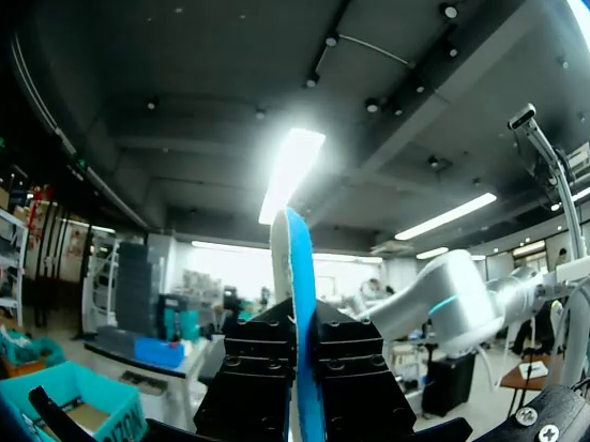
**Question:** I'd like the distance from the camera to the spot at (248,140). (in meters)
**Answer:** 2.830 m

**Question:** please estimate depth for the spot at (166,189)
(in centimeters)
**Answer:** 468.2 cm

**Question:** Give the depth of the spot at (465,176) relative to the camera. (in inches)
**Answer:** 125.7 in

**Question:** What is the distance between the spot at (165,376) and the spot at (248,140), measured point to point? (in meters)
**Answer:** 2.738 m

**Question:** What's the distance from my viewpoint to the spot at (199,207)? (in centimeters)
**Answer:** 563.0 cm

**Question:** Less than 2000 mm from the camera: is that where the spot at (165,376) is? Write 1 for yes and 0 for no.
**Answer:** 1

